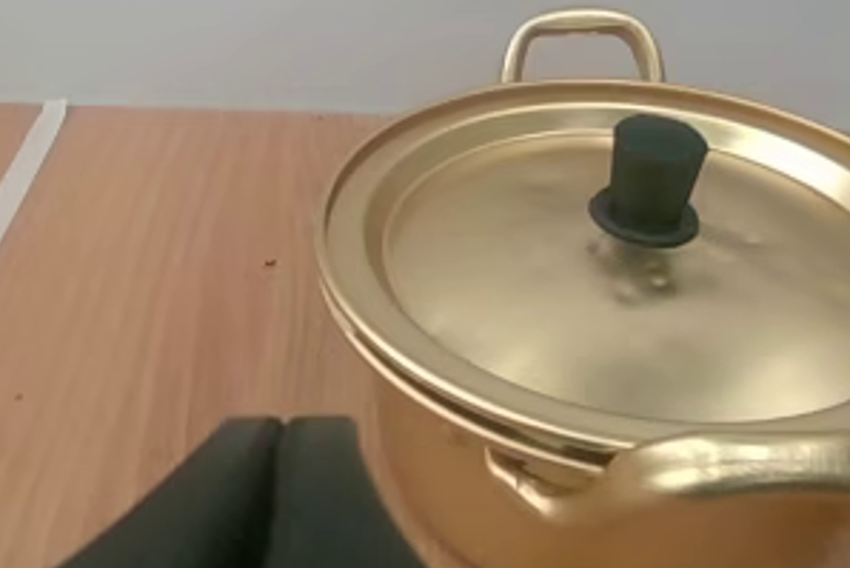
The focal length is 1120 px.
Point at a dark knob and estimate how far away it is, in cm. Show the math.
Position in the image: (660, 155)
Opposite edges: (639, 244), (664, 118)
Span in the image = sqrt((664 - 639)^2 + (244 - 118)^2) = 128 px
True span: about 3.3 cm
Depth = focal length * true span / span in the image = 1120 * 3.3 / 128 = 28.9 cm
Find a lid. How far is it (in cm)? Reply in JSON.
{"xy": [608, 264], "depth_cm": 26.8}
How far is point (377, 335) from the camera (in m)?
0.245
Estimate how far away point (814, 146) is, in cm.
32.6
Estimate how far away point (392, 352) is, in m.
0.241
